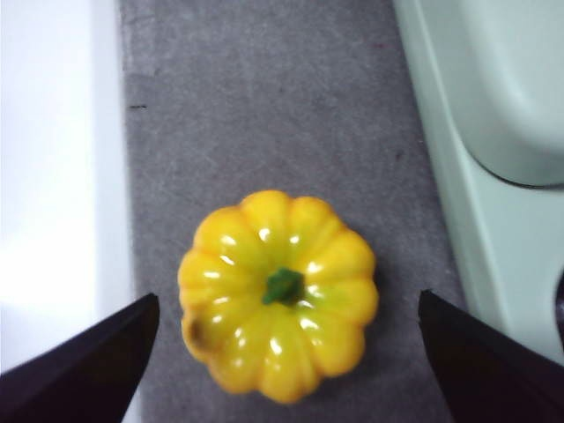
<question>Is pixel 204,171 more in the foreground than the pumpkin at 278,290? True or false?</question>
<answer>false</answer>
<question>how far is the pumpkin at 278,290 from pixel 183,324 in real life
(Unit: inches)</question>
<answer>about 1.4 inches</answer>
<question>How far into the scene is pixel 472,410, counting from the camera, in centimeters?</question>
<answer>about 9.4 centimeters</answer>
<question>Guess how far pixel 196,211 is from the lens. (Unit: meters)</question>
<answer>about 0.203 meters</answer>
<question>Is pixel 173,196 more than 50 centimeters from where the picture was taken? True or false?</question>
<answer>false</answer>
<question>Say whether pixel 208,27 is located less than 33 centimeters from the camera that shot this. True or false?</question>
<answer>true</answer>
